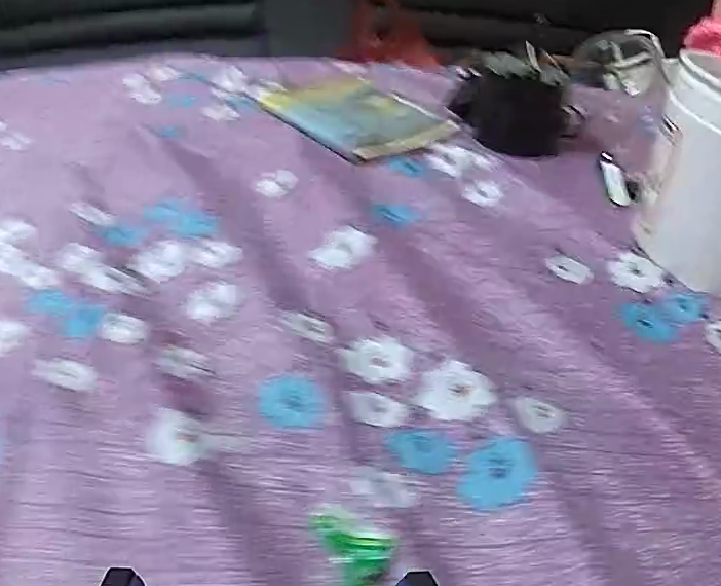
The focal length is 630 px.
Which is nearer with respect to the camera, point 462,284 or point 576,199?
point 462,284

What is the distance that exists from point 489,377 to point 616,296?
0.098 metres

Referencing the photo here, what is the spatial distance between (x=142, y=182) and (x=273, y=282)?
4.96 inches

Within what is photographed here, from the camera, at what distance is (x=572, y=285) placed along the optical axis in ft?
0.922

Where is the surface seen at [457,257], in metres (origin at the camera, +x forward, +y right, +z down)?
(0.289, 0.045, -0.017)

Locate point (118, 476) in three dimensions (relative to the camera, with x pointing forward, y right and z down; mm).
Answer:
(184, -77, 57)

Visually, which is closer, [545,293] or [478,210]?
[545,293]

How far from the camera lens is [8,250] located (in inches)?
11.37

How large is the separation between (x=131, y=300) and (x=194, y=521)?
115 mm

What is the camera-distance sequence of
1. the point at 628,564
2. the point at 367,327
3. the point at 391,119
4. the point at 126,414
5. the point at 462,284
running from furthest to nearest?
the point at 391,119
the point at 462,284
the point at 367,327
the point at 126,414
the point at 628,564

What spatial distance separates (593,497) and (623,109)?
1.146 ft

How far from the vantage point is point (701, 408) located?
0.227 m

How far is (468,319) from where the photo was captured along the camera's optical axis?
0.831 feet

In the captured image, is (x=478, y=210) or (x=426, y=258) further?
(x=478, y=210)

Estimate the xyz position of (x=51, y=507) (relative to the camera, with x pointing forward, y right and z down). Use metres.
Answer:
(0.173, -0.097, 0.065)

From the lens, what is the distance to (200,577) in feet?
0.521

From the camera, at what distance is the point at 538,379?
0.754ft

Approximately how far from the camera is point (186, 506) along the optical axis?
0.176 metres

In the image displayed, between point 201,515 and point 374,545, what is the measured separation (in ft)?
0.172

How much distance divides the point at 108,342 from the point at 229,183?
0.432ft

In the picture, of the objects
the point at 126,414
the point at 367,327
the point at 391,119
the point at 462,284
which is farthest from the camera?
the point at 391,119

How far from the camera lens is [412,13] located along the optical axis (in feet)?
3.865

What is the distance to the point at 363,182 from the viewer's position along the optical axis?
33.9cm
